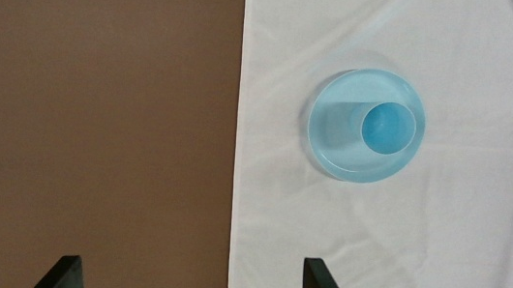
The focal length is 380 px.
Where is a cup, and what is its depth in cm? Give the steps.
Location: (387, 129)
Opposite edges: (326, 128), (414, 128)
Span in pixels = 414 − 326 = 88 px
True span ≈ 12.7 cm
Depth = focal length × true span ÷ span in pixels = 380 × 12.7 ÷ 88 = 54.8 cm
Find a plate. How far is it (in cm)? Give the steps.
Location: (334, 144)
Opposite edges: (307, 125), (425, 125)
Span in pixels = 425 − 307 = 118 px
True span ≈ 18.9 cm
Depth = focal length × true span ÷ span in pixels = 380 × 18.9 ÷ 118 = 60.9 cm
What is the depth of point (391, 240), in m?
0.64
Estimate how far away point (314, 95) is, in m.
0.60
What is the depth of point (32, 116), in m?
0.62
